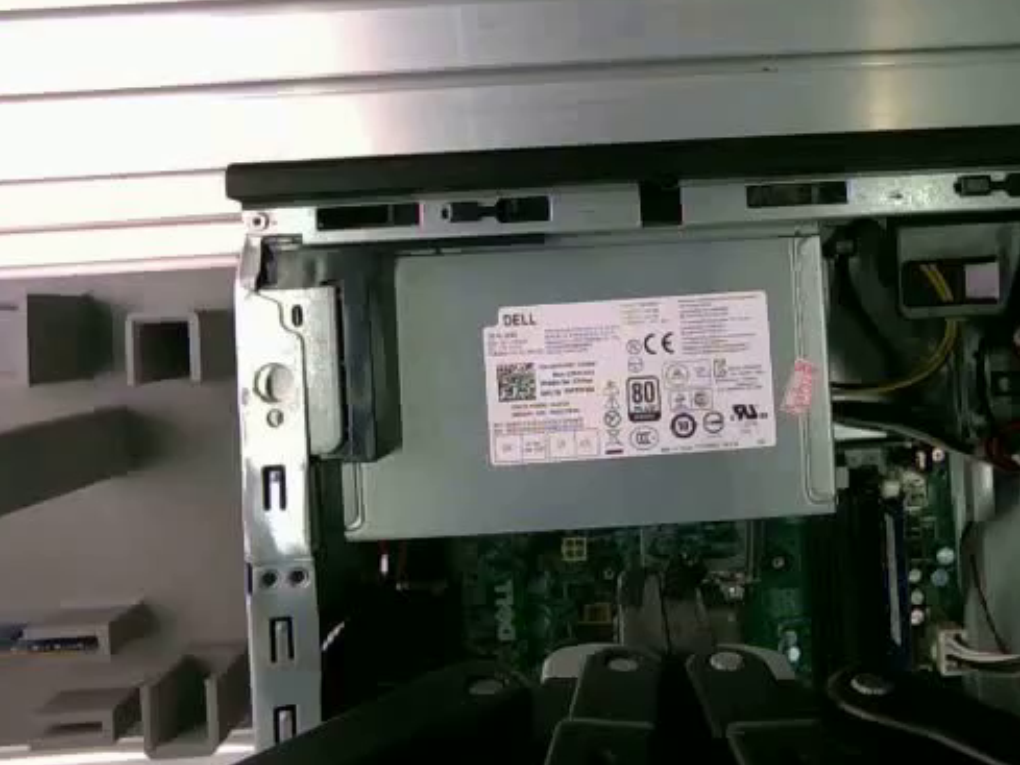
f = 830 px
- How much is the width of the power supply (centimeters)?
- I'd put it at 7.6 centimetres.
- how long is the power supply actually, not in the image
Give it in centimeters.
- I make the power supply about 11.5 centimetres.
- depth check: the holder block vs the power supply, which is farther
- The holder block is deeper.
